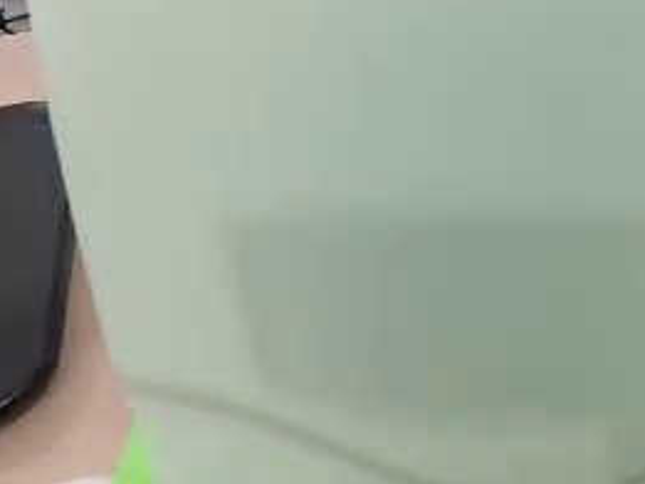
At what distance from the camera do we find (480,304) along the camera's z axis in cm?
6.6

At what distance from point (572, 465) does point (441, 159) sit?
0.035 m

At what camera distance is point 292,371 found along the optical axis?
0.073 meters

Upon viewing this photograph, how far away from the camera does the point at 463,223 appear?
0.062 metres

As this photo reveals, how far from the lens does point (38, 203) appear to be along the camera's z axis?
1.734 ft

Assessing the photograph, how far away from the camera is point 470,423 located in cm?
7.3

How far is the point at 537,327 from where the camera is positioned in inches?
2.65

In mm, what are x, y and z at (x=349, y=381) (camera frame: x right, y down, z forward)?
(2, 11, 71)

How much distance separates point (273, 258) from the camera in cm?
6.7

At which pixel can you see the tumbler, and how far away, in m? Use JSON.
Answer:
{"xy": [428, 255], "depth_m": 0.064}

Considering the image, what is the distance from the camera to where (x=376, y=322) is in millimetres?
68

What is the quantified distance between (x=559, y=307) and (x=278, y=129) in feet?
0.083

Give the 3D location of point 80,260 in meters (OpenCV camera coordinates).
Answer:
(-0.131, 0.012, 0.472)

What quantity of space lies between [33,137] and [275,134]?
1.943 feet

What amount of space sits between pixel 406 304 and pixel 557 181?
0.015m
